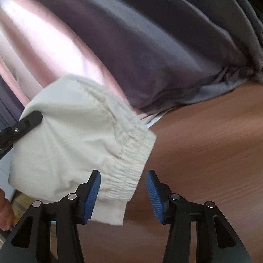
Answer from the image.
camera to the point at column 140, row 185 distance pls about 11.0 inches
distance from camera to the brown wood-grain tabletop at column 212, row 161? about 8.3 inches
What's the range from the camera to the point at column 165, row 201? about 2.8 inches
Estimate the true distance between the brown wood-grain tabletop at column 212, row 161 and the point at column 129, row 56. about 14.0 inches
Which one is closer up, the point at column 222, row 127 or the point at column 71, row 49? the point at column 222, row 127
